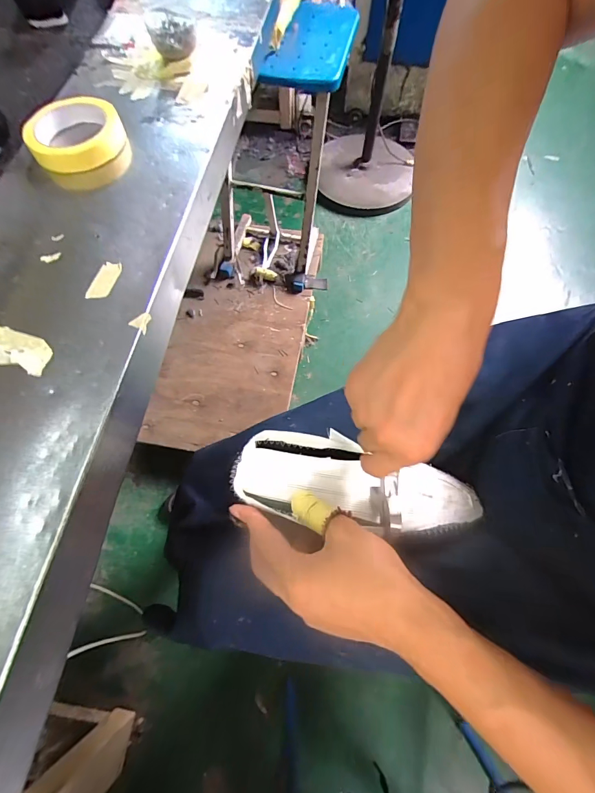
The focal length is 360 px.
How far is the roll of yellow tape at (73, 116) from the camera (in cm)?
41.0
